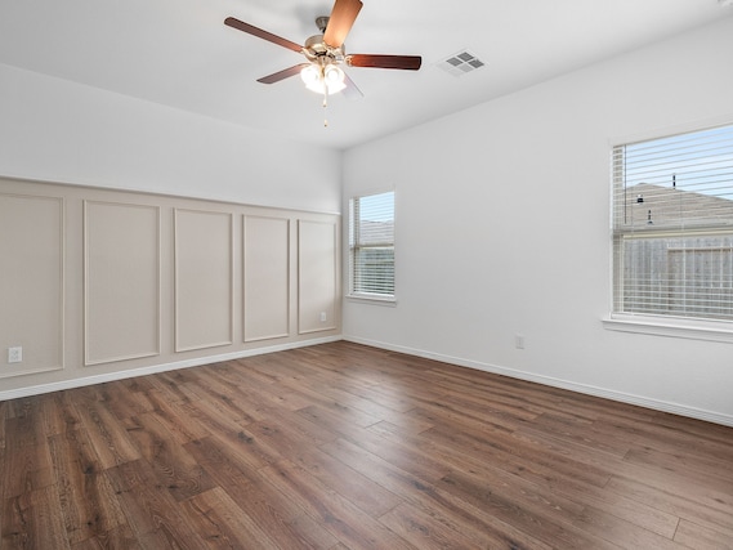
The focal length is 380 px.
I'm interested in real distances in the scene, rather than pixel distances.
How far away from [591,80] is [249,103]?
327cm

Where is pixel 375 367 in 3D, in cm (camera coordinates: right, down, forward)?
(10, 103, 417)

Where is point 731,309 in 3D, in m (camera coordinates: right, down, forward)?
(2.58, 0.25, 2.66)

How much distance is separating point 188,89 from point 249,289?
2.26 meters

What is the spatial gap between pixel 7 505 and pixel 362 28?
11.3 feet

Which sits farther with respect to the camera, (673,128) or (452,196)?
(452,196)

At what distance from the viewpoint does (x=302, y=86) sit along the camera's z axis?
11.8ft

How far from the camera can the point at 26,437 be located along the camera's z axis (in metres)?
2.51

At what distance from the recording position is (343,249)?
574 centimetres

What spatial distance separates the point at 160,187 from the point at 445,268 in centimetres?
325

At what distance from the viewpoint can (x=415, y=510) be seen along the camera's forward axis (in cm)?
175

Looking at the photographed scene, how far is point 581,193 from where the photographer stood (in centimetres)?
330

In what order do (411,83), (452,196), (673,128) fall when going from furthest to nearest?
(452,196) > (411,83) > (673,128)

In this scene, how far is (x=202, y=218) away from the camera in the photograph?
4313mm

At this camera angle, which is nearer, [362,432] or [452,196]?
[362,432]

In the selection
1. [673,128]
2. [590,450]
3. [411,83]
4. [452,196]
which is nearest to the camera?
[590,450]

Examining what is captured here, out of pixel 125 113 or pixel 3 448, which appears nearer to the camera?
pixel 3 448

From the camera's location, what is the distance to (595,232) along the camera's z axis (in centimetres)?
323

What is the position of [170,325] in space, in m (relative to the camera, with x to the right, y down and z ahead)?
(-2.15, 0.55, 4.11)

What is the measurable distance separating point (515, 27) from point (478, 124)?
52.2 inches

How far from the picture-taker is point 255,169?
4767 millimetres

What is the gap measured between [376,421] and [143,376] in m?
2.63

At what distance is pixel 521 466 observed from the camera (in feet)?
6.98
